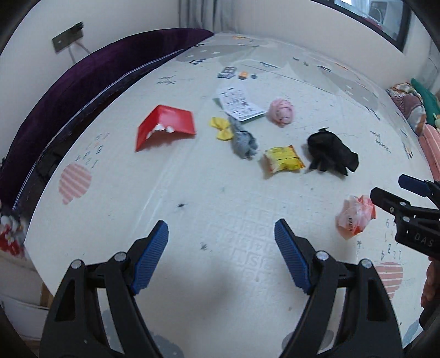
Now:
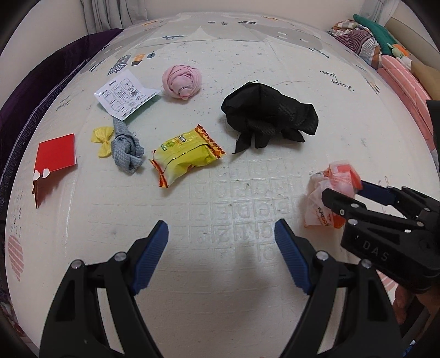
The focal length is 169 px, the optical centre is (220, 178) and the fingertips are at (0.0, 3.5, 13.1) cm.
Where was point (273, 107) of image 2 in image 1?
[336, 149]
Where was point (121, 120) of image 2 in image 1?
[239, 121]
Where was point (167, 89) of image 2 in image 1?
[273, 112]
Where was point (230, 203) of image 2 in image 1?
[301, 195]
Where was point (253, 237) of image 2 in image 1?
[309, 219]
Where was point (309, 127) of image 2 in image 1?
[352, 166]
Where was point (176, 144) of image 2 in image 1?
[280, 151]
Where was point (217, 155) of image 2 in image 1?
[301, 166]
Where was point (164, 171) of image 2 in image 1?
[273, 164]
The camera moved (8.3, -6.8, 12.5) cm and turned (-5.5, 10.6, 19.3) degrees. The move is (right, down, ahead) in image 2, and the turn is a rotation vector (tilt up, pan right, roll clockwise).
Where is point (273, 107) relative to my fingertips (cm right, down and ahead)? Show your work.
Match in image 1: (336, 149)
Lens distortion: too large to triangulate
Estimated depth ≈ 18.0 cm
Right of the camera ≈ 6.2 cm
Down from the camera ≈ -8.4 cm
From the fingertips = (right, down, depth) - fingertips = (6.2, -8.4, 18.0) - (0.0, 3.5, 13.1) = (6.2, -11.9, 4.9) cm
Is that point where the fingertips would close? no
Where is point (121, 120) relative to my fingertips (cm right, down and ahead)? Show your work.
Match in image 1: (239, 121)
Lens distortion: too large to triangulate
Estimated depth ≈ 22.7 cm
Right of the camera ≈ -16.0 cm
Down from the camera ≈ -9.4 cm
From the fingertips = (right, down, depth) - fingertips = (-16.0, -9.4, 22.7) - (0.0, 3.5, 13.1) = (-16.0, -12.9, 9.6) cm
Is that point where the fingertips would close? no
